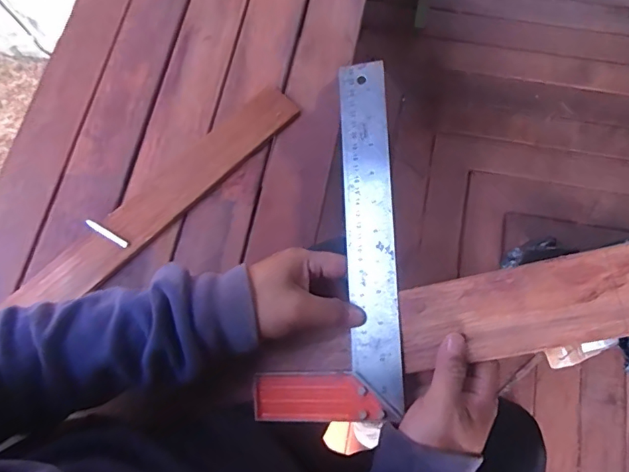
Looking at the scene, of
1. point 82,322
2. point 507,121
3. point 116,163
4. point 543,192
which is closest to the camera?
point 82,322

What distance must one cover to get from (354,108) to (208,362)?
0.245 metres

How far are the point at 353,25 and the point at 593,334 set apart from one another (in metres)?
0.612

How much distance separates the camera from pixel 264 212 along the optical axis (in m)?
0.669

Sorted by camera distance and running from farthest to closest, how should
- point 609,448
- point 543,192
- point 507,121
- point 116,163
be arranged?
1. point 507,121
2. point 543,192
3. point 609,448
4. point 116,163

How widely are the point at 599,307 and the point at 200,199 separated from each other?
0.505 m

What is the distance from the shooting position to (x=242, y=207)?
0.671 metres

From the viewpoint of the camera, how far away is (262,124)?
0.696 metres

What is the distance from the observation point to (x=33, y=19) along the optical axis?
7.106 ft

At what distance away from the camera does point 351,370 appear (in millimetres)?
392

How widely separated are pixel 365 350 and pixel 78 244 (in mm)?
455

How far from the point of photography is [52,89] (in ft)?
2.439

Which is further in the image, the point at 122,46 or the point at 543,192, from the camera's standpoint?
the point at 543,192

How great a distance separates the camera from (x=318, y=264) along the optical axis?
396 mm

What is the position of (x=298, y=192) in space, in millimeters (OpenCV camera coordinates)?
(-22, -60, 668)

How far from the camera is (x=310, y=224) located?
25.66 inches

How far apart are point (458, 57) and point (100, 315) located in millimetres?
1177

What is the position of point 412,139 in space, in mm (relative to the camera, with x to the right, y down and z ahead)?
(238, -233, 1140)

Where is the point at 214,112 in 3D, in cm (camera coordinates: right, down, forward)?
(-14.5, -18.0, 70.9)

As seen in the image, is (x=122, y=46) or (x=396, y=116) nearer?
(x=122, y=46)

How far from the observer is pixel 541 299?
1.147 ft

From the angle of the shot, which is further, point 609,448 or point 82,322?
point 609,448

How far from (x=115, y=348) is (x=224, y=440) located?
0.126m
